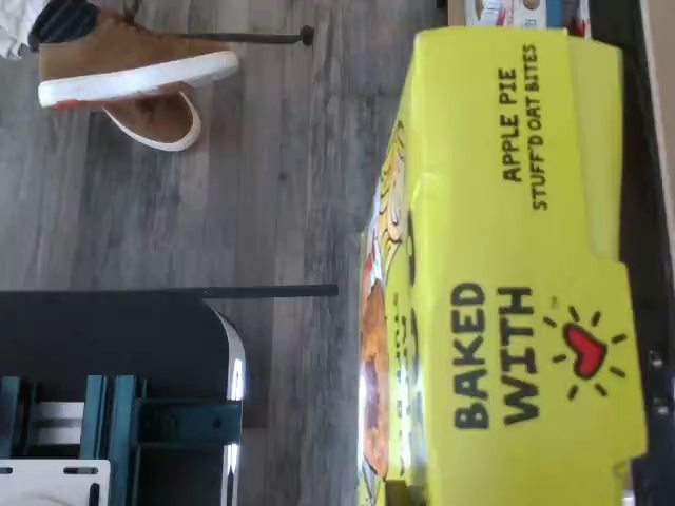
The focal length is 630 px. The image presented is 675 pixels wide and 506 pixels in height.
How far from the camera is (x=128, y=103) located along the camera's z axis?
1.035 metres

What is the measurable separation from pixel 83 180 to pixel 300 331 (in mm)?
448

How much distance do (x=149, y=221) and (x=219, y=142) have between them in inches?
7.06

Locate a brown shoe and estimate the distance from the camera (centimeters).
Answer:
[128,63], 94.1 centimeters

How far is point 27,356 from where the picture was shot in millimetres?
649

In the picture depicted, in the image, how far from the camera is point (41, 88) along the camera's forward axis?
0.940 metres

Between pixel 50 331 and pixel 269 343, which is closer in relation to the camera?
pixel 50 331

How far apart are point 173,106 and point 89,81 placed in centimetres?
14.7

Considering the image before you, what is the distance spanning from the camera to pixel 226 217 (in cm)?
105.0

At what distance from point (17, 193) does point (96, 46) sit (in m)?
0.300

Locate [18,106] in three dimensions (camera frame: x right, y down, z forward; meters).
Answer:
(-0.571, -0.274, 1.114)

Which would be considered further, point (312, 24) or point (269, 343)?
point (312, 24)

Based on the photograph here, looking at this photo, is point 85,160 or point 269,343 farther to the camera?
point 85,160

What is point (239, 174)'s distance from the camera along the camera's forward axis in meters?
1.071

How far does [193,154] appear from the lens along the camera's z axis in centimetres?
108.2

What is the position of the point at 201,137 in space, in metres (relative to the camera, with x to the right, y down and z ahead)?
(-0.247, -0.217, 1.091)

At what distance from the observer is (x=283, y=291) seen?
3.330 ft

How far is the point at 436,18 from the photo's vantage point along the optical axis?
1149 mm
